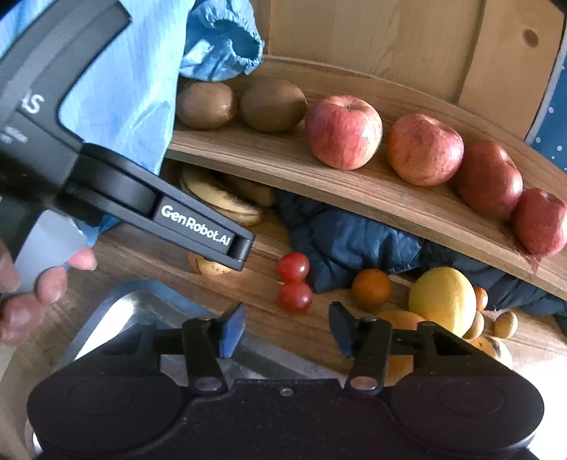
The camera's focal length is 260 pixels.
Question: Which is closer to the camera if you compare pixel (170, 172) and pixel (477, 87)?
1: pixel (477, 87)
2: pixel (170, 172)
Answer: 1

Question: Ranking pixel (316, 124) and pixel (124, 273) by distance from the camera, which comes out farther?
1: pixel (316, 124)
2: pixel (124, 273)
Answer: 2

Question: For the log: distance between pixel (291, 313) and pixel (187, 103)?
1: 12.2 centimeters
2: 4.0 centimeters
3: 7.0 centimeters
4: 21.3 centimeters
Answer: 4

Question: distance from camera to pixel (197, 226)?
1: 1.0 centimeters
2: 9.6 centimeters
3: 4.5 centimeters
4: 2.1 centimeters
Answer: 2

Question: How far apart are pixel (170, 172) and pixel (477, 87) in real space, point to point?
1: 33.9 centimeters
2: 16.3 centimeters
Answer: 1

Question: Depth of pixel (187, 103) from the viewer?
1: 21.4 centimeters
2: 6.0 centimeters
3: 11.4 centimeters
4: 3.2 centimeters
Answer: 1

Question: Let me know the depth of pixel (291, 313).
1: 33.3 centimeters
2: 55.5 centimeters
3: 20.0 centimeters
Answer: 3

